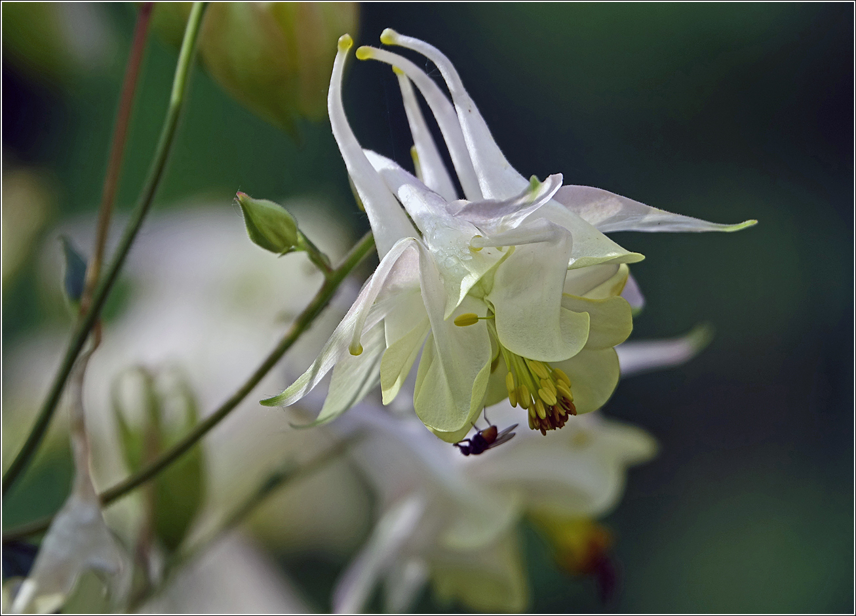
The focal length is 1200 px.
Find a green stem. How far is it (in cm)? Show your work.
Location: (252, 378)
Edges: (111, 502), (373, 237)
Apparent size = √((373 − 111)² + (502 − 237)²) = 373 px
Actual size ≈ 4.1 cm
Distance from the camera = focal length × actual size / apparent size = 1200 × 4.1 / 373 = 13.2 cm
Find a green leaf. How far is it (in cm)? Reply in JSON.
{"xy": [73, 271], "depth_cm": 14.6}
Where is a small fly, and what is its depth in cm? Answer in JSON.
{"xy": [486, 439], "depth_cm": 14.2}
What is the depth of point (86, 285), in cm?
14.8
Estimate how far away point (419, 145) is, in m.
0.142
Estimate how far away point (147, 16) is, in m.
0.158
